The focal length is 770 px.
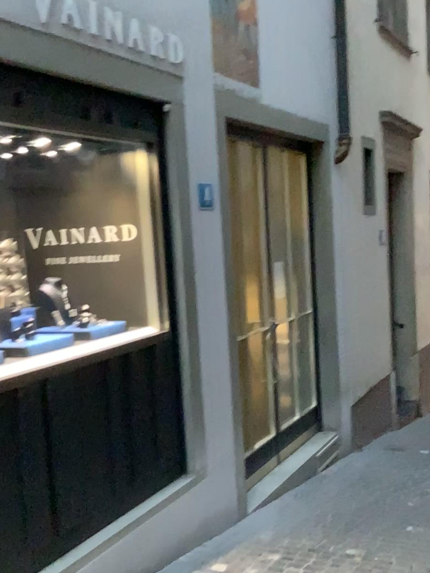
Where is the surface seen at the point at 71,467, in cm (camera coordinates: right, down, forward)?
(-65, 82, 345)

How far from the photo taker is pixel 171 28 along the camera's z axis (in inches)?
167

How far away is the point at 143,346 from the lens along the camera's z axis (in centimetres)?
402

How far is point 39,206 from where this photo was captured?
4564 millimetres

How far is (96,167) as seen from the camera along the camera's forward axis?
4.32 meters

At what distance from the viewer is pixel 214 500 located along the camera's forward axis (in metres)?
4.62

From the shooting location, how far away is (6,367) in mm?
3127

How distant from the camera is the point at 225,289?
15.6ft

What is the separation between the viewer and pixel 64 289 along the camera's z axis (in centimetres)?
447

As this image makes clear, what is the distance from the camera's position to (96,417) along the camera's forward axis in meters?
3.64

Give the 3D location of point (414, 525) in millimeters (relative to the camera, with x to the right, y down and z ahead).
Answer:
(1262, 1507, 4765)

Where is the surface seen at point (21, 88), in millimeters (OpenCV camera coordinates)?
(-802, -817, 3212)

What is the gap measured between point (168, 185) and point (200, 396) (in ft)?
4.06
